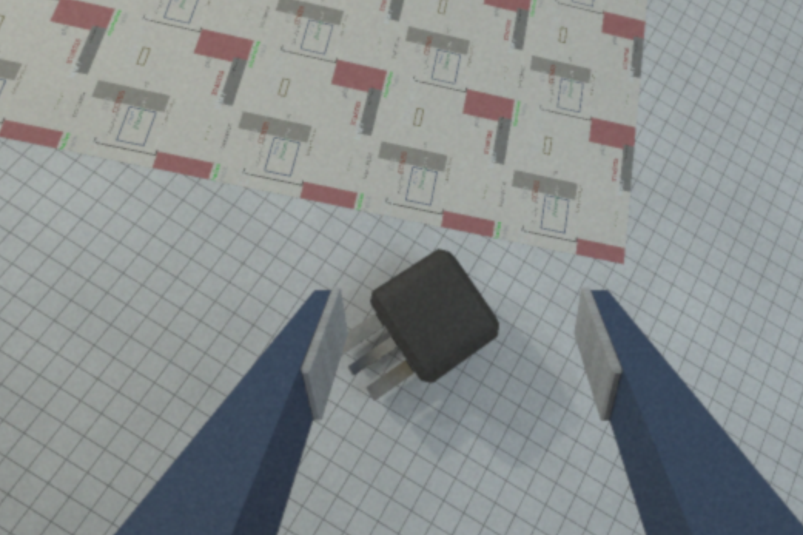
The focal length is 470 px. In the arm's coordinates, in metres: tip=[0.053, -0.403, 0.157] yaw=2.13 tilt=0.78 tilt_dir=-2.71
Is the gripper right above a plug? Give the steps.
Plug: pixel (424, 323)
Where the gripper would land, going straight down: (438, 327)
Error right in the picture ≈ -0.005 m
Error up in the picture ≈ 0.001 m
Picture right, in the arm's axes = (cos(yaw), sin(yaw)) = (cos(2.13), sin(2.13)) = (-0.531, 0.848)
Picture up, in the arm's axes = (-sin(yaw), cos(yaw)) = (-0.848, -0.531)
Move = error right · picture right + error up · picture up = -0.005 · (-0.531, 0.848) + 0.001 · (-0.848, -0.531) = (0.002, -0.005) m
Goal = tip + move = (0.053, -0.403) + (0.002, -0.005) = (0.055, -0.408) m
Length of the move = √(0.002² + (-0.005)²) = 0.005 m
Lined up (within 0.02 m)? 0.005 < 0.02, so yes
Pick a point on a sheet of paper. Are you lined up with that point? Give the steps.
Sheet of paper: pixel (339, 45)
Where the gripper would land, going straight down: (438, 327)
Error right in the picture ≈ -0.046 m
Error up in the picture ≈ 0.134 m
Picture right, in the arm's axes = (cos(yaw), sin(yaw)) = (cos(2.13), sin(2.13)) = (-0.531, 0.848)
Picture up, in the arm's axes = (-sin(yaw), cos(yaw)) = (-0.848, -0.531)
Move = error right · picture right + error up · picture up = -0.046 · (-0.531, 0.848) + 0.134 · (-0.848, -0.531) = (-0.089, -0.110) m
Goal = tip + move = (0.053, -0.403) + (-0.089, -0.110) = (-0.036, -0.513) m
Length of the move = √((-0.089)² + (-0.110)²) = 0.141 m
Lined up (within 0.02 m)? 0.141 ≥ 0.02, so no
